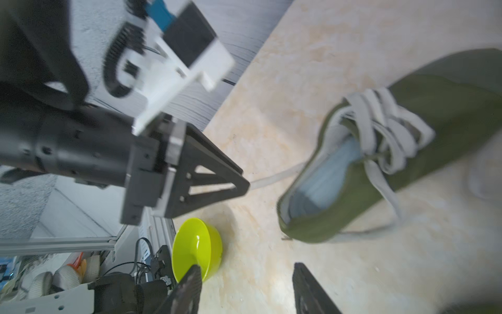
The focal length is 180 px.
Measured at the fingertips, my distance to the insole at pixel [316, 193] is 16.2 cm.
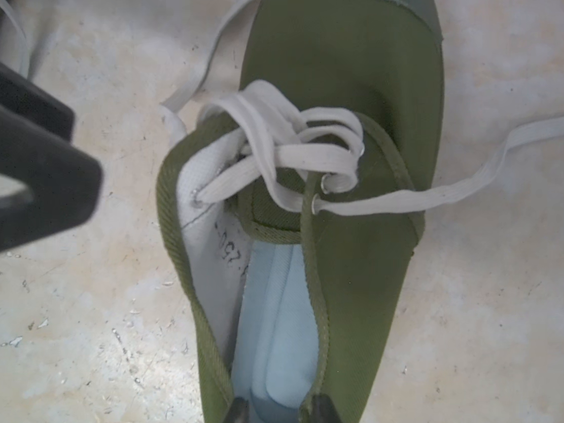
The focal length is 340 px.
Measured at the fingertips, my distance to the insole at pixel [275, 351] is 6.1 cm.
